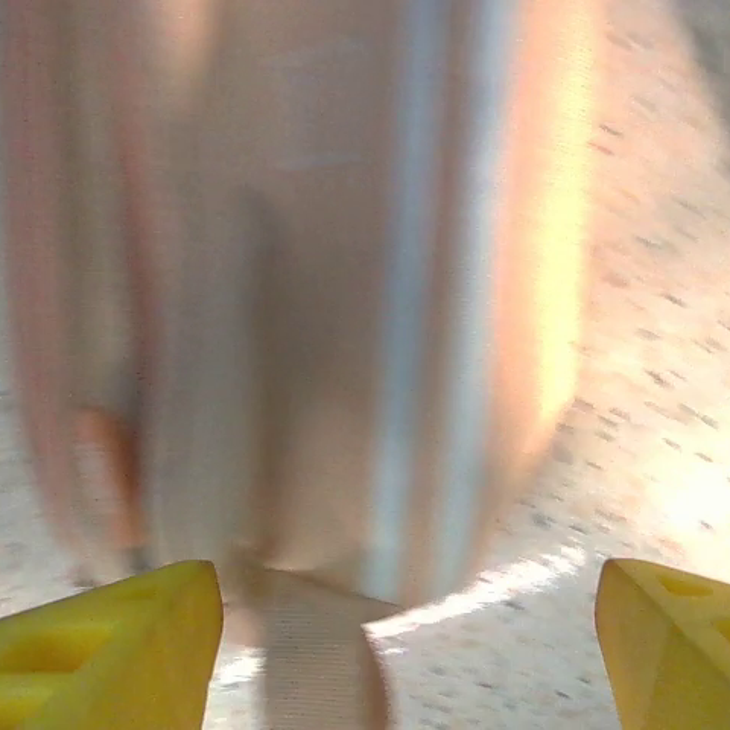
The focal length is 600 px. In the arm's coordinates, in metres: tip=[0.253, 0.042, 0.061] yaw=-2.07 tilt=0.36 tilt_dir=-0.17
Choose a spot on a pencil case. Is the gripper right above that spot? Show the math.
Pencil case: pixel (306, 289)
Where the gripper would land: (432, 488)
Error right in the image ≈ -0.030 m
Error up in the image ≈ 0.049 m
Image right, in the arm's axes = (cos(yaw), sin(yaw)) = (cos(-2.07), sin(-2.07)) = (-0.479, -0.878)
Image up, in the arm's axes = (-sin(yaw), cos(yaw)) = (0.878, -0.479)
Move = error right × image right + error up × image up = -0.030 × (-0.479, -0.878) + 0.049 × (0.878, -0.479) = (0.057, 0.003) m
Goal = tip + move = (0.253, 0.042) + (0.057, 0.003) = (0.310, 0.045) m
Length of the move = √(0.057² + 0.003²) = 0.057 m
Lined up (within 0.02 m)? 0.057 ≥ 0.02, so no
